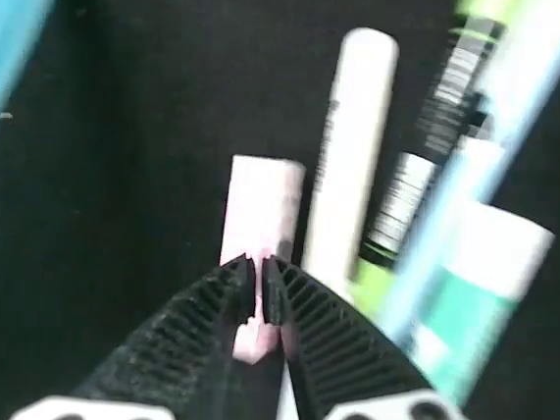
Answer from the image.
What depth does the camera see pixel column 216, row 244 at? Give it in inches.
About 6.0 in.
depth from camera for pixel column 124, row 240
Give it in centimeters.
About 15.4 cm.
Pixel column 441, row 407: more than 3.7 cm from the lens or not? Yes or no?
Yes.
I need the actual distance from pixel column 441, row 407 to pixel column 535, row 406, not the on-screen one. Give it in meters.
About 0.102 m.
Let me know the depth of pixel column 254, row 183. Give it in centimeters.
About 13.8 cm.
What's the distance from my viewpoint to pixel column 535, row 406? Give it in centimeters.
About 15.3 cm.
